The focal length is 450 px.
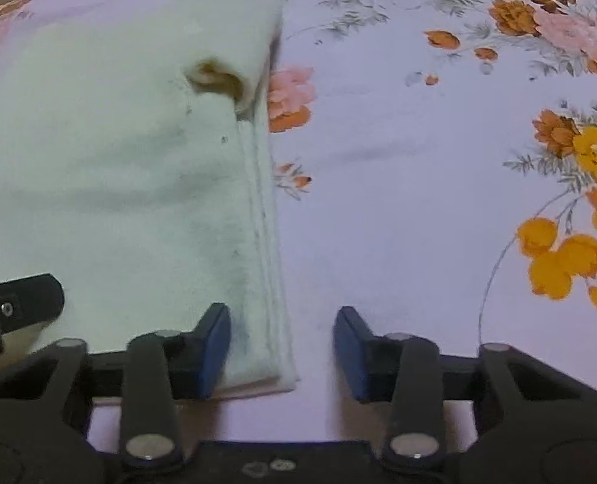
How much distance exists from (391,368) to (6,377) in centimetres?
8.2

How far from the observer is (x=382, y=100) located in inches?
9.05

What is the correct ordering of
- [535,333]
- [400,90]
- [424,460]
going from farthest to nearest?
[400,90] → [535,333] → [424,460]

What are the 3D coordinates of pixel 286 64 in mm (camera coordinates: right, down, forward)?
(-7, -110, 263)

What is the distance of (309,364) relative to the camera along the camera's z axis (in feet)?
0.514

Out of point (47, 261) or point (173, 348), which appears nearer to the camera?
point (173, 348)

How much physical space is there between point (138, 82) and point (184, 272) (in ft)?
0.398

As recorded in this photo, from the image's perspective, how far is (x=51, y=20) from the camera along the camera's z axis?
382 millimetres

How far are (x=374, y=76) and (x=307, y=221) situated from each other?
4.28 inches

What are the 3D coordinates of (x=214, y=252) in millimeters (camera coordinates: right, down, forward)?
(-32, 4, 169)

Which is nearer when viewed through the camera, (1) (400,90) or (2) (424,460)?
(2) (424,460)

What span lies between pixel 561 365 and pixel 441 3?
0.263m

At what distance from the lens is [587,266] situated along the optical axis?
155 millimetres

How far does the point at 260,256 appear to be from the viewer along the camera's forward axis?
17.0 cm

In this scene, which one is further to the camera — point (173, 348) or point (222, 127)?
point (222, 127)

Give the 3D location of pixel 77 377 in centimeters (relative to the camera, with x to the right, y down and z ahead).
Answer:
(-4.2, 2.7, 7.6)

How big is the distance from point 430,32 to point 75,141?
0.227 metres

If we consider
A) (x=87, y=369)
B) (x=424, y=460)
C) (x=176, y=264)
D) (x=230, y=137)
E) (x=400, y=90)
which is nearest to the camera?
(x=424, y=460)

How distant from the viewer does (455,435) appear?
12.4 centimetres

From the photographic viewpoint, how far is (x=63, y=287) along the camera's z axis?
167mm

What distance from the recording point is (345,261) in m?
0.178

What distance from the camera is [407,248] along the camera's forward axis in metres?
0.177

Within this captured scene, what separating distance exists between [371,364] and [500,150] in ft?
0.477
